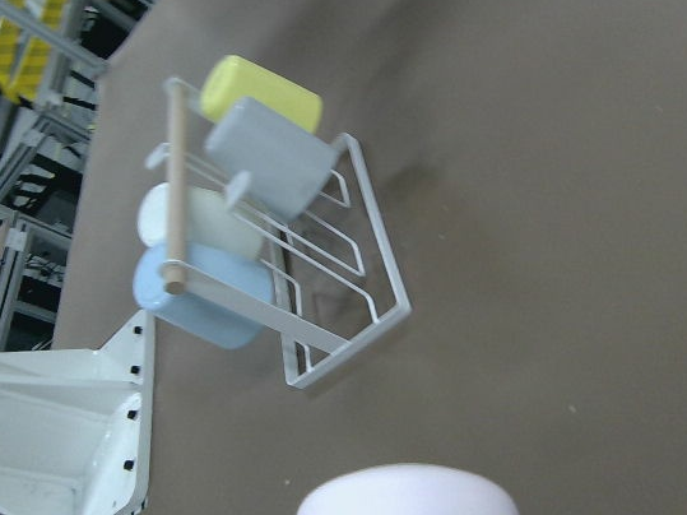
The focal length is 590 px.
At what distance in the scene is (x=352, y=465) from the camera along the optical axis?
1.433 ft

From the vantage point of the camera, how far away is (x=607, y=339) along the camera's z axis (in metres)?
0.34

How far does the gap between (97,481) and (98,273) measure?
16.76 inches

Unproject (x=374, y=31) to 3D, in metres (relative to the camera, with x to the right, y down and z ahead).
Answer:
(0.035, -0.259, 0.670)

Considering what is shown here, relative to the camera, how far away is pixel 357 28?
70.1 cm

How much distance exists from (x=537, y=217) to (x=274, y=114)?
0.684ft

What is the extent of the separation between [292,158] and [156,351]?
40.1 centimetres

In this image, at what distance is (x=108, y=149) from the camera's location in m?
1.28

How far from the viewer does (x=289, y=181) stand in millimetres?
445

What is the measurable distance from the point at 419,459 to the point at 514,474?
0.235ft

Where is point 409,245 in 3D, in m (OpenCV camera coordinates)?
(0.055, -0.010, 0.485)

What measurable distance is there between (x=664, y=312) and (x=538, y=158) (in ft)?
0.50

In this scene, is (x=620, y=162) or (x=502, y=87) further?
(x=502, y=87)

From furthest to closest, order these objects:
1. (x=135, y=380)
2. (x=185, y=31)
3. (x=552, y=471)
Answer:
(x=185, y=31) → (x=135, y=380) → (x=552, y=471)

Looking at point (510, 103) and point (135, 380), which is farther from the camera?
point (135, 380)

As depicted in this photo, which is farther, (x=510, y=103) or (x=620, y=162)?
(x=510, y=103)

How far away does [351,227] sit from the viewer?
0.55 meters

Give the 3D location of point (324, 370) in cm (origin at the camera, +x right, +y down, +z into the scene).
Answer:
(-1.6, 9.4, 49.1)

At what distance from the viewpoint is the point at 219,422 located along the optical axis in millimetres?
579

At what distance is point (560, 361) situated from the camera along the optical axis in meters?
0.35

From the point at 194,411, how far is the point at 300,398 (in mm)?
167

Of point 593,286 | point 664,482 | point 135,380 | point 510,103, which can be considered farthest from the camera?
point 135,380

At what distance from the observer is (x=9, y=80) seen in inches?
91.78
